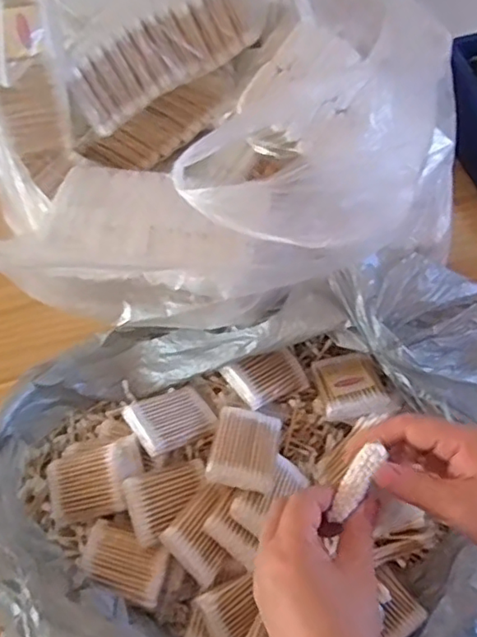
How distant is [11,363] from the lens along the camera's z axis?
0.709 metres

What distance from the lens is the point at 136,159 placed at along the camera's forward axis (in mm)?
736

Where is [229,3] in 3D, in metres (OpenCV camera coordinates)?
(-0.008, -0.317, 0.615)

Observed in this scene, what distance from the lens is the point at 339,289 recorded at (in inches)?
20.50

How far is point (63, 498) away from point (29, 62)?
383mm

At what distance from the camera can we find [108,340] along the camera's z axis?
0.625m

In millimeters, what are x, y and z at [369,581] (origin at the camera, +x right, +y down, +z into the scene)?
(78, 157, 356)

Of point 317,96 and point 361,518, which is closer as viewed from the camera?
point 361,518

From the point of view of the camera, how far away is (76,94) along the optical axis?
24.57 inches

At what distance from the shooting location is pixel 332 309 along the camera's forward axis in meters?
0.525

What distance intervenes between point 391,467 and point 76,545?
31.2cm

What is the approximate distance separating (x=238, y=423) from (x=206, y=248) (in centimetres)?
16.0

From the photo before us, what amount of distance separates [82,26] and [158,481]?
518 mm

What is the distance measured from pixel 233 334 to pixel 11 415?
0.222 metres

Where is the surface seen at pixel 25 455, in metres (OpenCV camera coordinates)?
(-0.217, 0.140, 0.626)

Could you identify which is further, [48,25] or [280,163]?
[280,163]

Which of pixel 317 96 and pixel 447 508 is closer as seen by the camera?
pixel 447 508

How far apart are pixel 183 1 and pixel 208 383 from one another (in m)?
0.374

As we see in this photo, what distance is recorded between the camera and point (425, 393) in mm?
529

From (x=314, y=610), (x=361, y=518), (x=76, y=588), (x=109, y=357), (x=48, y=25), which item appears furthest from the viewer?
(x=109, y=357)

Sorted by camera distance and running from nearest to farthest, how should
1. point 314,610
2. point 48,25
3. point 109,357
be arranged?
point 314,610 → point 48,25 → point 109,357

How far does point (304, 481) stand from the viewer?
54.0cm

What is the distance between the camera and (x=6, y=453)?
0.551 meters
